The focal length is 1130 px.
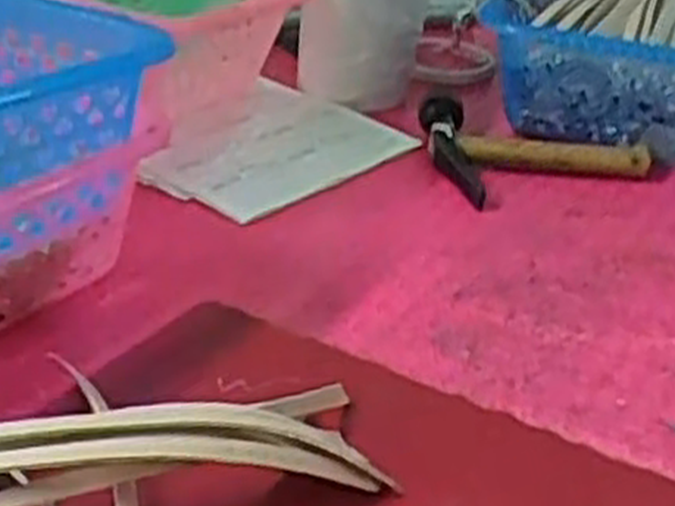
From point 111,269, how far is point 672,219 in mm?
361

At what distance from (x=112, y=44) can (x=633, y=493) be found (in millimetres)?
351

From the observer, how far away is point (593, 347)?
609 millimetres

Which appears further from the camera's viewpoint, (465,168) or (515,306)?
(465,168)

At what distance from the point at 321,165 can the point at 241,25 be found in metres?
0.108

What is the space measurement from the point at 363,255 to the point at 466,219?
0.276 feet

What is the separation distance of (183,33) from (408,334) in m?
0.207

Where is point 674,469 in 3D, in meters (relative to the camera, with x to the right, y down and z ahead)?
(0.155, 0.100, 0.518)

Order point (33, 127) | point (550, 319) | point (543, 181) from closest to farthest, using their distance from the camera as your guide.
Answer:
point (33, 127), point (550, 319), point (543, 181)

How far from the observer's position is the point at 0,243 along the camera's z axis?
0.543 metres

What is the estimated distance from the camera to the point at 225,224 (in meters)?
0.713

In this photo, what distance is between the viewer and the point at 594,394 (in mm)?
568

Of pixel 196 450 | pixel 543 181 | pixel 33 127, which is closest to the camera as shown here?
pixel 196 450

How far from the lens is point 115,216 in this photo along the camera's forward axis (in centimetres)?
61.5

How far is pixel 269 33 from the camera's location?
31.73 inches

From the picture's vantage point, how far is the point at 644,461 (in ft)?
1.705

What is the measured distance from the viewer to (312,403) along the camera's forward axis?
1.604 ft

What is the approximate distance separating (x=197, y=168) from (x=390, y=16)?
20.5cm

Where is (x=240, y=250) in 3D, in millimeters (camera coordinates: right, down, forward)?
(-58, -1, 679)

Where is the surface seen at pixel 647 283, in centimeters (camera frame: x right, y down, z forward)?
(18.3, 1.8, 66.5)

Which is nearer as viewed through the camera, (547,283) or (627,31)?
(547,283)

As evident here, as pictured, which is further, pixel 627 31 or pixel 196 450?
pixel 627 31

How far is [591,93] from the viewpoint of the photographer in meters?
0.791
